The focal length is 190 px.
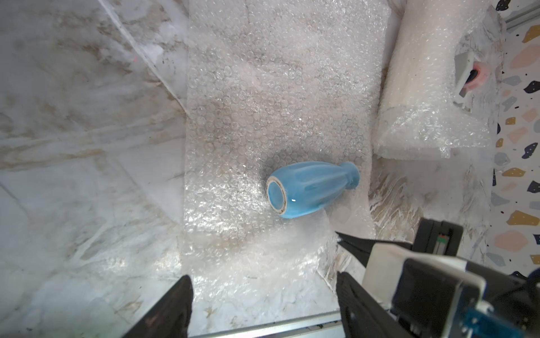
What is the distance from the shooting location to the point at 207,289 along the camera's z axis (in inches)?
8.37

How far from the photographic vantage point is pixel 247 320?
0.765 ft

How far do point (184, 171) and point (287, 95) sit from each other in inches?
6.16

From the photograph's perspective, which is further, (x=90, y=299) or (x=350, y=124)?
(x=350, y=124)

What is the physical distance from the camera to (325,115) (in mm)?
278

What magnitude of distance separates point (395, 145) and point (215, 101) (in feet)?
0.892

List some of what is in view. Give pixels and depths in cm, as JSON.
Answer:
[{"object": "marble table", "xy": [72, 146], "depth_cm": 16.3}, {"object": "flat bubble wrap sheet", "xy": [278, 102], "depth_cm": 24.5}]

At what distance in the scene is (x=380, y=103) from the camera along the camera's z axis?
0.314 meters

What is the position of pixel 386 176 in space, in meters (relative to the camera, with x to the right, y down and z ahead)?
(0.213, 0.009, 0.339)

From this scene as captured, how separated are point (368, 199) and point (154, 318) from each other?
329 mm

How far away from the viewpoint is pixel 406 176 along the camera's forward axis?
36.5cm

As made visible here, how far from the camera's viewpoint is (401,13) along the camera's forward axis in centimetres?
35.2

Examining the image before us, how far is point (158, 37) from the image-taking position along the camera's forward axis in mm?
188

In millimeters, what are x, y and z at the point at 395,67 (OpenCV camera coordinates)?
(205, -156, 302)

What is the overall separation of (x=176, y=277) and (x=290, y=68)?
0.886ft

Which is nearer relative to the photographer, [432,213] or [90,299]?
[90,299]

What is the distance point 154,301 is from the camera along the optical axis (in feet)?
0.626
